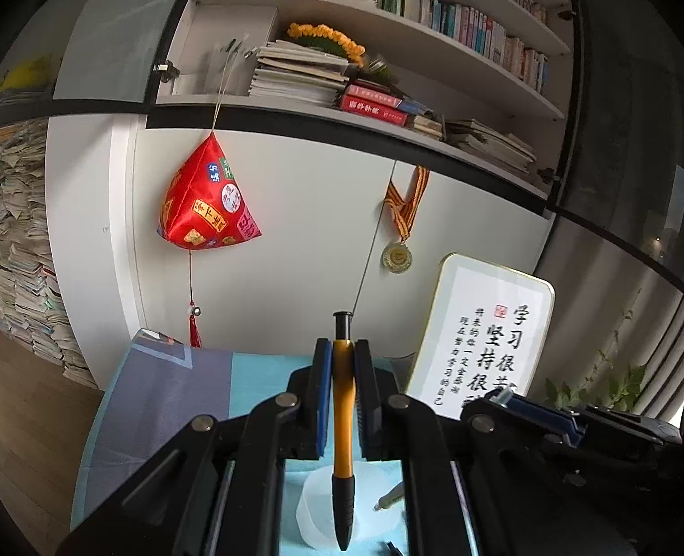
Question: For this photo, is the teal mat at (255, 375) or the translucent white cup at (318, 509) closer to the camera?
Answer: That's the translucent white cup.

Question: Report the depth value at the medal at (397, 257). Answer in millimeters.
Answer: Somewhere near 567 mm.

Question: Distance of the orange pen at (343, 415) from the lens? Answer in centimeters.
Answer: It's roughly 11 cm from the lens.

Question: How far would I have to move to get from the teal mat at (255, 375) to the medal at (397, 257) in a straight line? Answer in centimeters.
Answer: 37 cm or so.

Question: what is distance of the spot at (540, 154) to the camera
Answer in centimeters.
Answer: 61 cm, roughly.

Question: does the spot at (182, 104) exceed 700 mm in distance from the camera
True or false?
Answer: false

